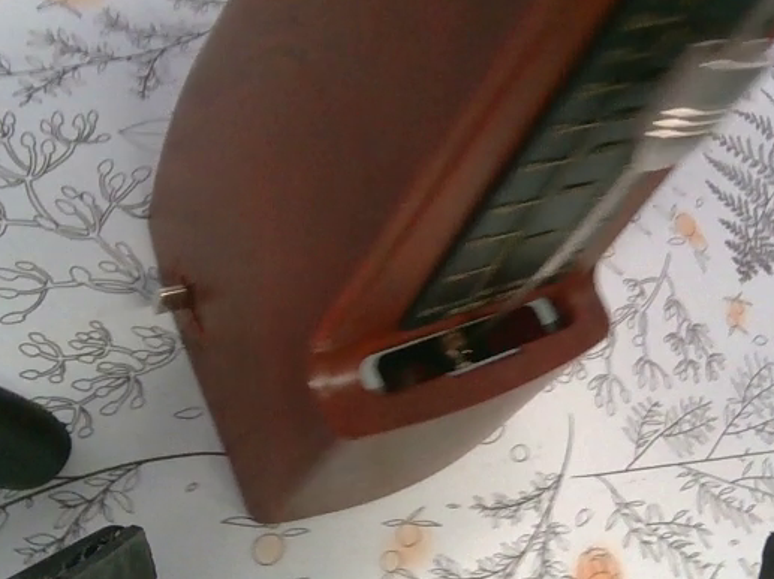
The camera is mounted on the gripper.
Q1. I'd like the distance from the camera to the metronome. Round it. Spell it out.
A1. Three inches

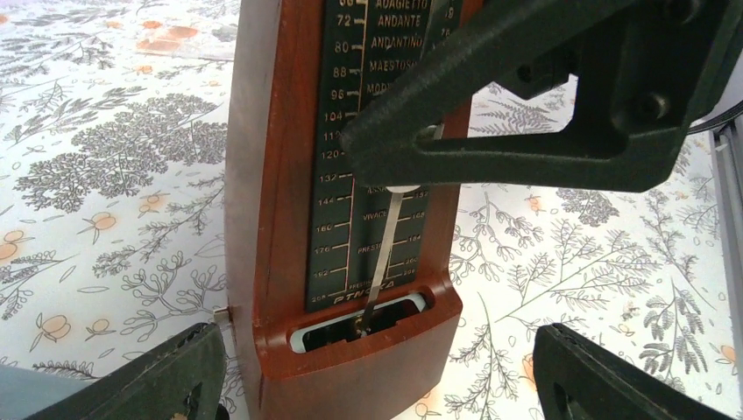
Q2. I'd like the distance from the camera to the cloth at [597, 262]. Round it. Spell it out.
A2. Eleven inches

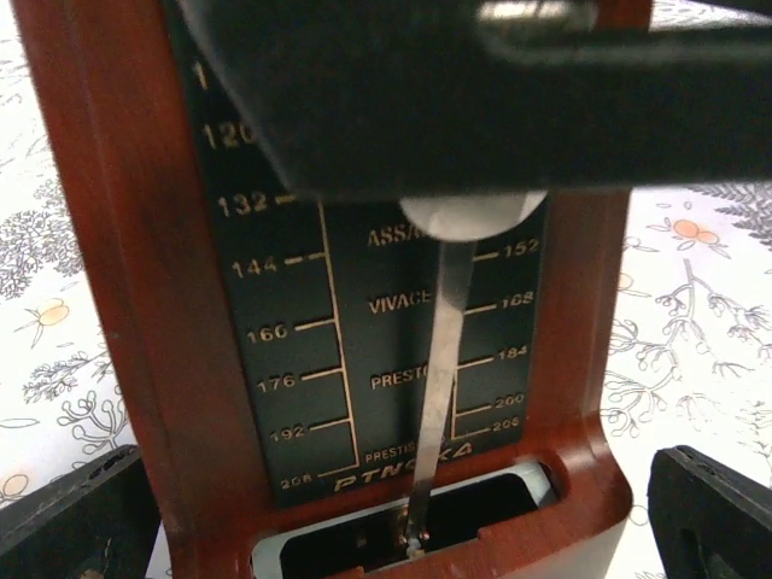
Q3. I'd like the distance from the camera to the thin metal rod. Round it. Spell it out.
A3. Three inches

